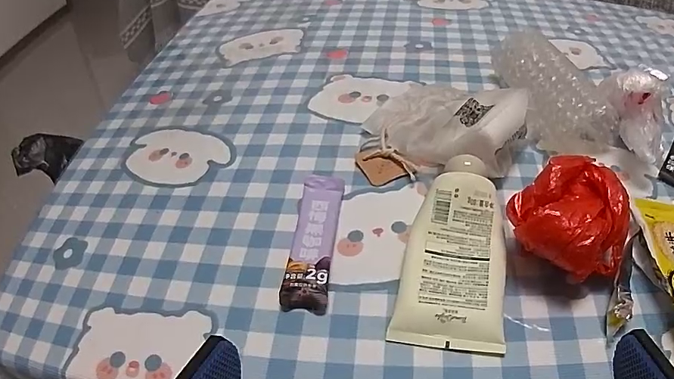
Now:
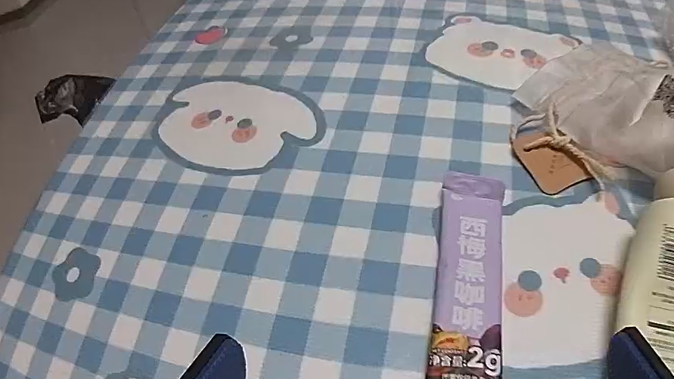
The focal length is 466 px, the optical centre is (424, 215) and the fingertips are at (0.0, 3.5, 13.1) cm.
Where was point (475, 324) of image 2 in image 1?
[313, 256]
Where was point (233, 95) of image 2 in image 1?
[176, 138]
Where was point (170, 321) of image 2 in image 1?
[133, 273]
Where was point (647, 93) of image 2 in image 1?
[453, 112]
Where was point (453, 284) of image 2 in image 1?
[302, 236]
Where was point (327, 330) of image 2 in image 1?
[229, 269]
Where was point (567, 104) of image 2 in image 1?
[395, 127]
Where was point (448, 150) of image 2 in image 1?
[313, 164]
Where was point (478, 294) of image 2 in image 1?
[317, 241]
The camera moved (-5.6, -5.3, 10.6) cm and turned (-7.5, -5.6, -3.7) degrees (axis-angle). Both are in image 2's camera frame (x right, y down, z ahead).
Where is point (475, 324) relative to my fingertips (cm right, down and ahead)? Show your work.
Match in image 1: (313, 256)
Lens distortion: small
With the camera's turn undone = (313, 256) rotated by (7.5, 5.6, 3.7) degrees = (360, 189)
Disparity in y = 189 - 324 = -135 px
Pixels from centre = 189 - 215 = -26 px
Depth = (focal length · move down - pixels from centre · move ahead) / disparity = (466 · (-5.3) - (-26) · 10.6) / (-135) = (-2469.8 - (-275.6)) / (-135) = -2194.2 / (-135) = 16.3 cm
Right of the camera = (x - centre x) · depth / focal length = (475 - 424) · 16.3 / 466 = 1.8 cm
Down from the camera = (y - centre y) · depth / focal length = (324 - 215) · 16.3 / 466 = 3.8 cm
From the fingertips = (right, down, depth) - fingertips = (1.8, 3.8, 16.3) - (0.0, 3.5, 13.1) = (1.8, 0.3, 3.2) cm
Is that point where the fingertips would close? no
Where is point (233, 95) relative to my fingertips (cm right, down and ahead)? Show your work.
Match in image 1: (176, 138)
Lens distortion: too large to triangulate
Estimated depth ≈ 25.4 cm
Right of the camera ≈ -11.4 cm
Down from the camera ≈ -7.1 cm
From the fingertips = (right, down, depth) - fingertips = (-11.4, -7.1, 25.4) - (0.0, 3.5, 13.1) = (-11.4, -10.6, 12.3) cm
Is that point where the fingertips would close? no
